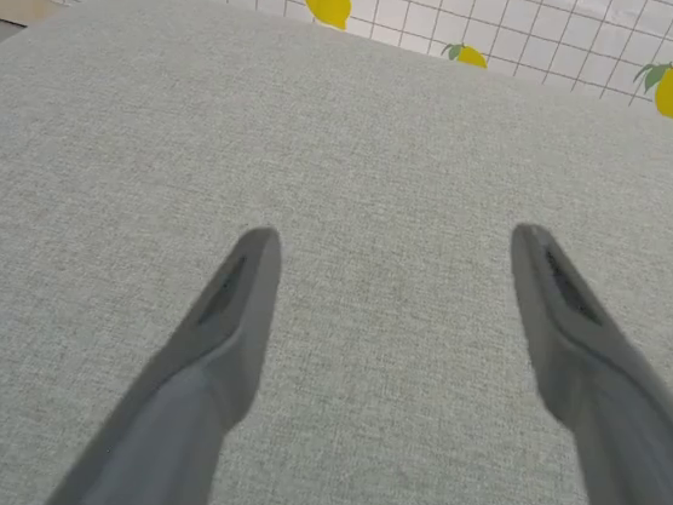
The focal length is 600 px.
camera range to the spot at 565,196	12.1 in
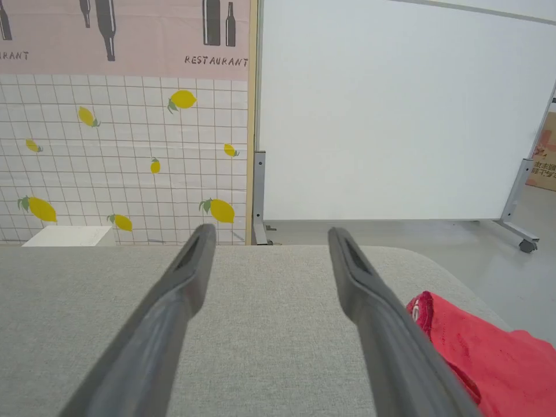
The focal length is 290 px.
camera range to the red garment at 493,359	10.6 in
